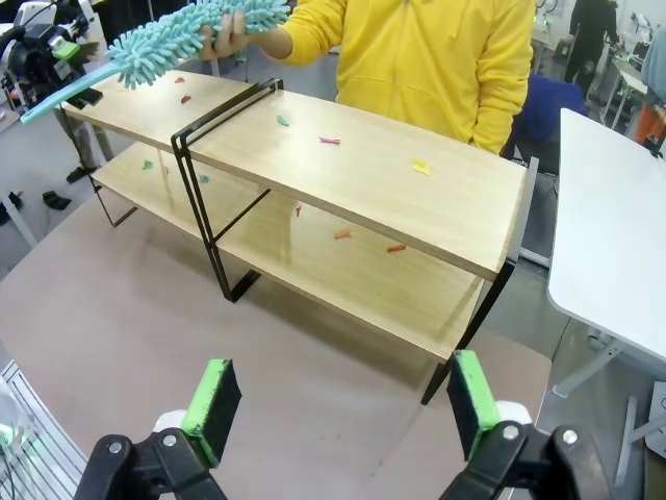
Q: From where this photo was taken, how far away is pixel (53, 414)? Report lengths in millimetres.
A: 518 mm
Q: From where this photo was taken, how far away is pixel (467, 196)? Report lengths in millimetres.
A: 391 mm
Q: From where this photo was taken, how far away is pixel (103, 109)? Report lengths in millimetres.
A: 547 mm
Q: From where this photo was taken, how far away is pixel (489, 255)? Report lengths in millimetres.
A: 335 mm
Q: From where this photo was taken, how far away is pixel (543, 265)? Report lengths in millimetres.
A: 1623 mm
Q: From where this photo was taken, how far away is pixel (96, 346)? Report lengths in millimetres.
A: 622 mm
